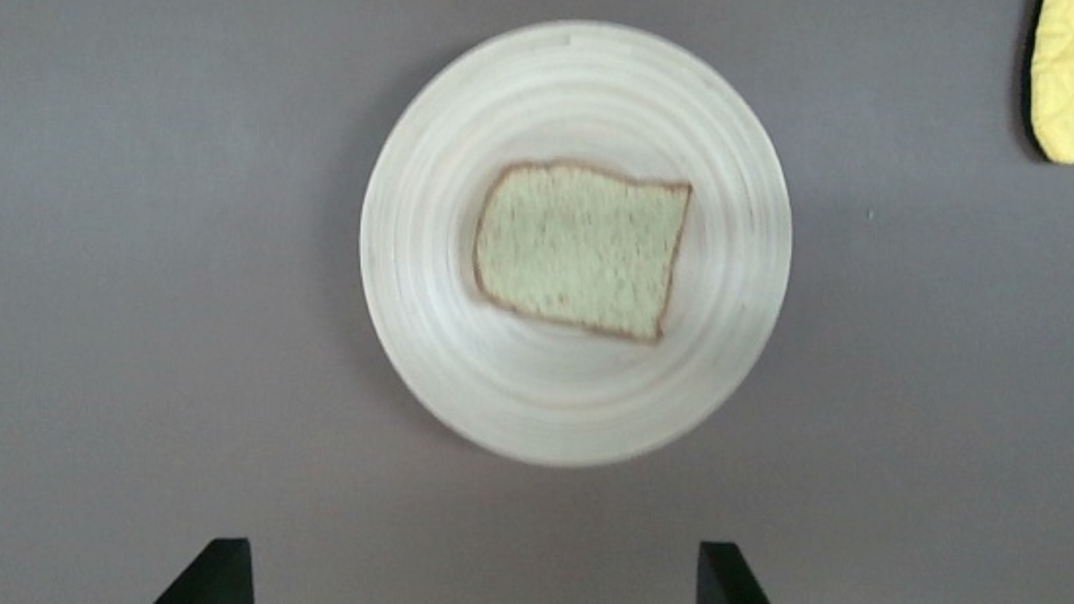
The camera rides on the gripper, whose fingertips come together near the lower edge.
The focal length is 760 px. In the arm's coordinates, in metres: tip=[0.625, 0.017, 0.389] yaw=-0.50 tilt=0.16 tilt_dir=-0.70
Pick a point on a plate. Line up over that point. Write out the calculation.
Plate: at (605, 96)
Spot straight below the gripper: (427, 330)
Gap right in the picture ~ 0.124 m
Gap up in the picture ~ 0.157 m
Picture right, in the arm's axes = (cos(yaw), sin(yaw)) = (cos(-0.50), sin(-0.50)) = (0.878, -0.479)
Picture up, in the arm's axes = (-sin(yaw), cos(yaw)) = (0.479, 0.878)
Move = gap right * picture right + gap up * picture up = 0.124 * (0.878, -0.479) + 0.157 * (0.479, 0.878) = (0.184, 0.078) m
New position = tip + move = (0.625, 0.017) + (0.184, 0.078) = (0.809, 0.095) m
Distance to move = sqrt(0.184**2 + 0.078**2) = 0.200 m
Lined up before moving (within 0.02 m)? 0.200 >= 0.02, so no
